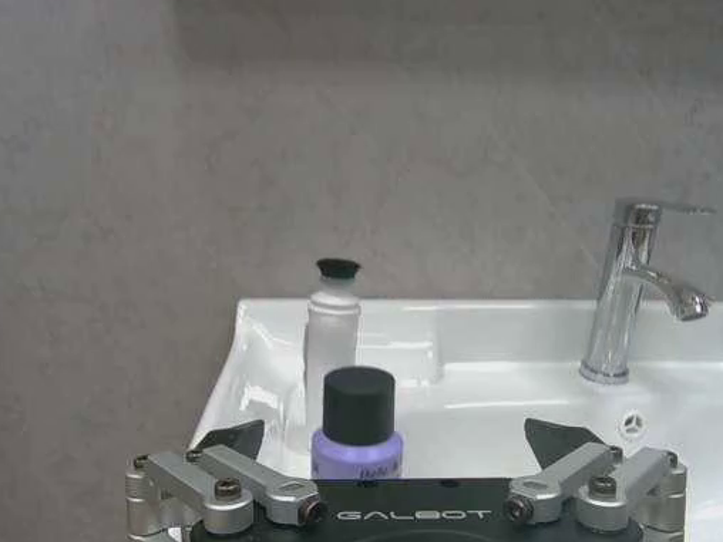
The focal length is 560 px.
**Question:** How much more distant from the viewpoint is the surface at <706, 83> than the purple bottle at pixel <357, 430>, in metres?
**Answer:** 0.351

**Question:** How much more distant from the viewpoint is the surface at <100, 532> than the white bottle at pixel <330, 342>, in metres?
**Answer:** 0.245

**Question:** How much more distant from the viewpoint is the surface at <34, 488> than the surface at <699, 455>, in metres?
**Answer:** 0.097

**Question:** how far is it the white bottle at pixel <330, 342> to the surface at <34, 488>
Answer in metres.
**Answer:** 0.467

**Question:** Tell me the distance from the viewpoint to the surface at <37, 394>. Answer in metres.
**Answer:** 0.604

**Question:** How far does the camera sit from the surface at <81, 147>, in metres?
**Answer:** 0.558

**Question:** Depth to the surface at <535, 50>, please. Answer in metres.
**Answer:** 0.576

